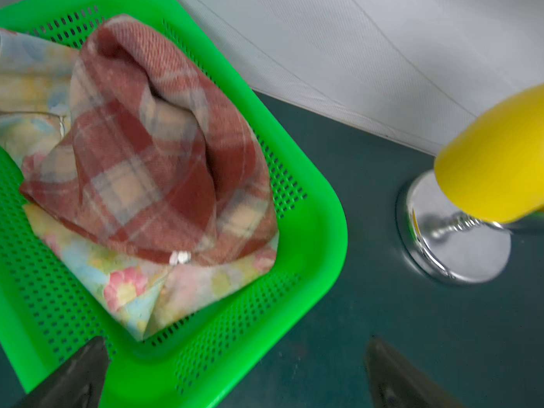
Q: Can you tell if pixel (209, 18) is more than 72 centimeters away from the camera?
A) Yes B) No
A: B) No
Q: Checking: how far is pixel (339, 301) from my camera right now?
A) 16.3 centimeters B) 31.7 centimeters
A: B) 31.7 centimeters
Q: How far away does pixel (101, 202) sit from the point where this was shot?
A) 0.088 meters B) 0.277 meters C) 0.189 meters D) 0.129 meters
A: C) 0.189 meters
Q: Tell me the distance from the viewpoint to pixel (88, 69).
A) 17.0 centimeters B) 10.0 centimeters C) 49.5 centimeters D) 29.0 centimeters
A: A) 17.0 centimeters
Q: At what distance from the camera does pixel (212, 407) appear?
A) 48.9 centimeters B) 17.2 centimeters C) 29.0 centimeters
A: B) 17.2 centimeters
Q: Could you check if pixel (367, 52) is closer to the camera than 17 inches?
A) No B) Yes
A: B) Yes
